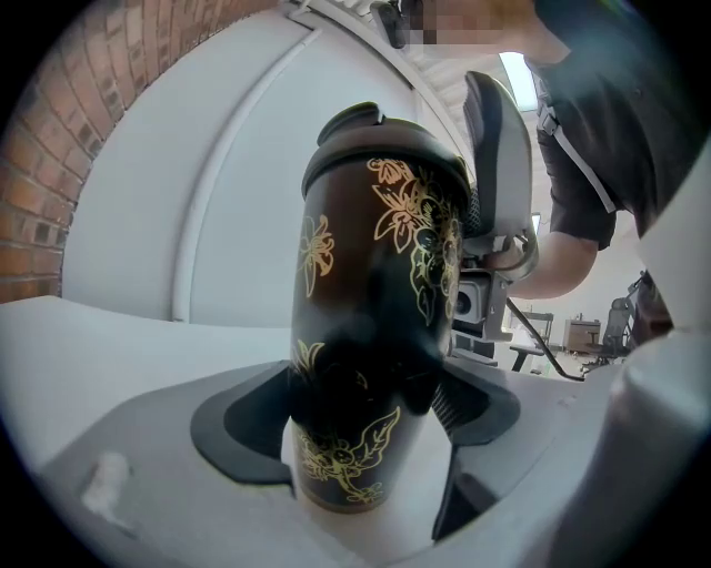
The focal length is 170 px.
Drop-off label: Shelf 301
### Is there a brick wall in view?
Yes, on the left.

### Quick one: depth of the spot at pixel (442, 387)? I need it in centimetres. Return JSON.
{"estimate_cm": 8.5}

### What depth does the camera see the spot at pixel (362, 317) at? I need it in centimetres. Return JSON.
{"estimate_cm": 6.9}

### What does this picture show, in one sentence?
A wide-angle view from a gripper shows a dark lidded cup with gold flower designs between its jaws, with a person close by on the right.

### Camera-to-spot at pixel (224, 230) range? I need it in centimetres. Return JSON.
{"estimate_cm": 35.8}

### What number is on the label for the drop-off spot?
Shelf 301

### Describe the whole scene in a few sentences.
A dark travel cup with gold floral line art stands between the dark jaws of a gripper, above a white surface. Behind it are a pale wall panel and a brick wall on the left. On the right, a person in dark short sleeves is beside the device, with office chairs in the background.

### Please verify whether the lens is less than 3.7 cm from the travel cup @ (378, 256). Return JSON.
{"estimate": false}

